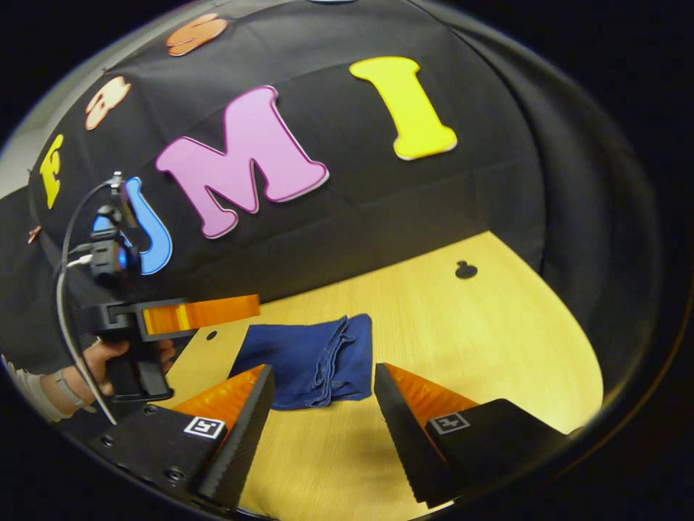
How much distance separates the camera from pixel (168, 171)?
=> Around 0.417 meters.
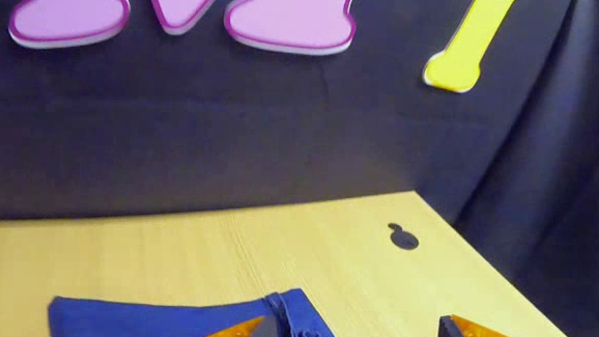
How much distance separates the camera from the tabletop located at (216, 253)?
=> Around 0.461 meters.
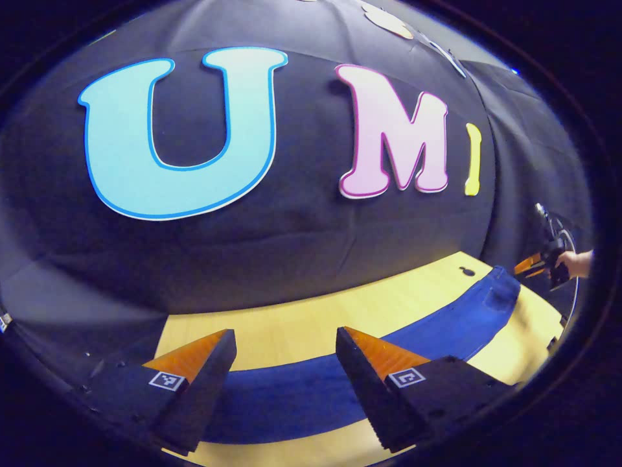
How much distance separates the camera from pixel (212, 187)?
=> Around 0.256 meters.
